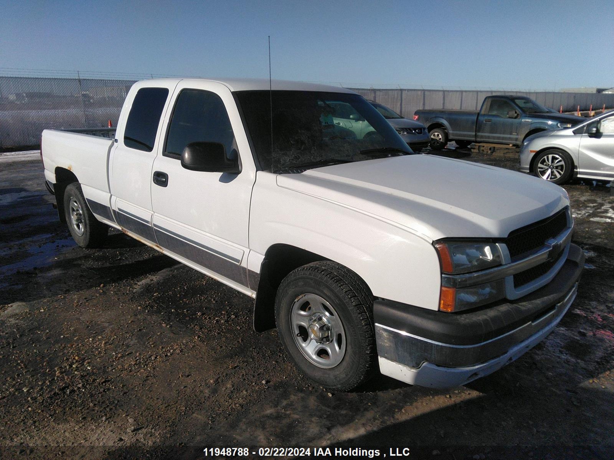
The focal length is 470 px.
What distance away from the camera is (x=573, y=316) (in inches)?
156

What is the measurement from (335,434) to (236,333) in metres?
1.37

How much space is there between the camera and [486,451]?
247 cm

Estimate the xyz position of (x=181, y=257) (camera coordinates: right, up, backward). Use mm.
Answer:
(-1083, -237, -4039)

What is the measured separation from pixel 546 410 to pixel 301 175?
2.07 m

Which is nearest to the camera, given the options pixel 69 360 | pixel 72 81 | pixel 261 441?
pixel 261 441

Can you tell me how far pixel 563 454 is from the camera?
2455mm

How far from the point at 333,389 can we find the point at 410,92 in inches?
1177

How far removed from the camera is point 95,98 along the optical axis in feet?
64.8

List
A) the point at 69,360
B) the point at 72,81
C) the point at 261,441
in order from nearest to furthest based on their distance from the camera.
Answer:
1. the point at 261,441
2. the point at 69,360
3. the point at 72,81

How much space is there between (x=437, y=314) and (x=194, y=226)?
207 centimetres

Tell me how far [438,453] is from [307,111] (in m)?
2.53

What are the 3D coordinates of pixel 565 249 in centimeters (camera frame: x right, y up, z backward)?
(176, -13, -320)

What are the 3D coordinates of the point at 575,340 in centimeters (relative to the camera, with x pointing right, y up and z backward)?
(205, -85, -359)

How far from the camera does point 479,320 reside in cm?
234

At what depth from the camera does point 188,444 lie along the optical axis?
2525 millimetres

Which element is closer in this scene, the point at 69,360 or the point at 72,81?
the point at 69,360

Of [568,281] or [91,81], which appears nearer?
[568,281]

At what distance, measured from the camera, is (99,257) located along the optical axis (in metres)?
5.50

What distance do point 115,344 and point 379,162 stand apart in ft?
8.00

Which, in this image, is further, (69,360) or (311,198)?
(69,360)

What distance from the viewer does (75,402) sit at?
2869 millimetres

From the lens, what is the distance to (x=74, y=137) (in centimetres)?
524
